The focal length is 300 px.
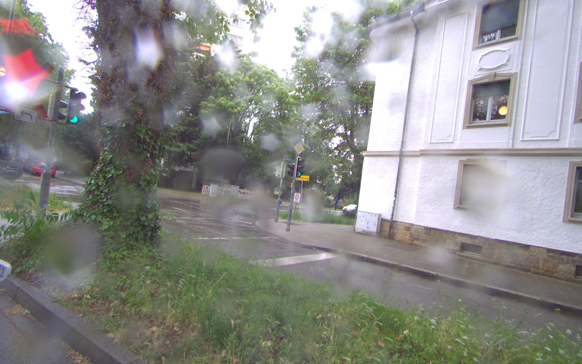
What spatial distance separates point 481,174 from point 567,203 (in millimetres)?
2570

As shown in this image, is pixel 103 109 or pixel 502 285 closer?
pixel 502 285

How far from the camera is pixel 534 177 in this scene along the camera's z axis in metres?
9.80

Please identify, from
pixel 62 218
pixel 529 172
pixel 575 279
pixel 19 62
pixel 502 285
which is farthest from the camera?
pixel 529 172

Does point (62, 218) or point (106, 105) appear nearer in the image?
point (62, 218)

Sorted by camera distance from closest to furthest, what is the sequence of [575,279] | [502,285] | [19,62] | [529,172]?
[19,62] < [502,285] < [575,279] < [529,172]

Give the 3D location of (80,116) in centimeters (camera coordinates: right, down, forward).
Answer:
(-496, -165, 701)

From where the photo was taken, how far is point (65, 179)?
698cm

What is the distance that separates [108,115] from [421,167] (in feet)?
103

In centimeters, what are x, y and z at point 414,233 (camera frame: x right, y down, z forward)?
(505, 173, 1233)

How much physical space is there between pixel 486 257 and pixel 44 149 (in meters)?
13.3

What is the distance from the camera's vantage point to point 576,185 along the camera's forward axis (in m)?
9.13

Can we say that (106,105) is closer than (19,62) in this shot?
No

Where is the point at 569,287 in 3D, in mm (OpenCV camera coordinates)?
(7452, 2509, 8051)

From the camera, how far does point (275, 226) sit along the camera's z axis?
14.5m

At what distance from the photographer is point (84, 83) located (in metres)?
6.95

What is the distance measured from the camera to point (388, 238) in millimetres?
13394

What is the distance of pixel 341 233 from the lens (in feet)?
45.0

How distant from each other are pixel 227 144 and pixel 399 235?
939 inches

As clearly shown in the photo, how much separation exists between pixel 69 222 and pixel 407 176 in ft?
40.2

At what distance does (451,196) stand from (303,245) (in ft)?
20.0

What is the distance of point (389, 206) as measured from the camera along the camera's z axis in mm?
13785

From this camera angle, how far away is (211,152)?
114 ft
